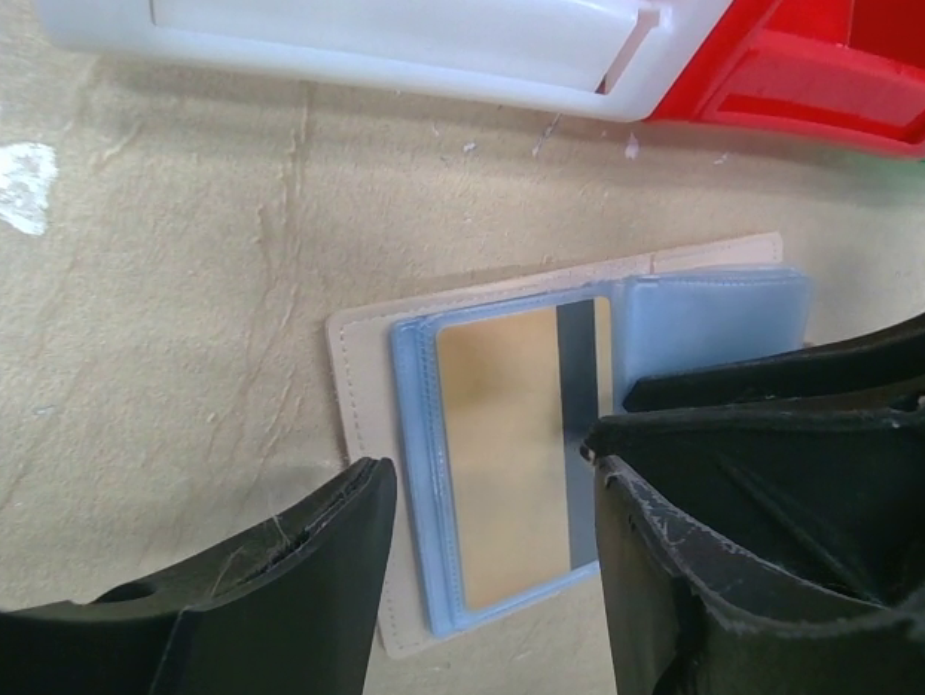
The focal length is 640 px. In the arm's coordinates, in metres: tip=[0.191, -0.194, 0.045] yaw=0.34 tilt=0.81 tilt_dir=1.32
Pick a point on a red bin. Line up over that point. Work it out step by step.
Red bin: at (872, 75)
Where the gripper would land: (433, 432)
Error right in the picture ≈ 0.106 m
Error up in the picture ≈ 0.097 m
Picture right, in the arm's axes = (cos(yaw), sin(yaw)) = (cos(0.34), sin(0.34)) = (0.943, 0.333)
Picture up, in the arm's axes = (-sin(yaw), cos(yaw)) = (-0.333, 0.943)
Move = error right × picture right + error up × picture up = 0.106 × (0.943, 0.333) + 0.097 × (-0.333, 0.943) = (0.068, 0.127) m
Goal = tip + move = (0.191, -0.194) + (0.068, 0.127) = (0.259, -0.067) m
Length of the move = √(0.068² + 0.127²) = 0.144 m
Lined up already (within 0.02 m)? 0.144 ≥ 0.02, so no
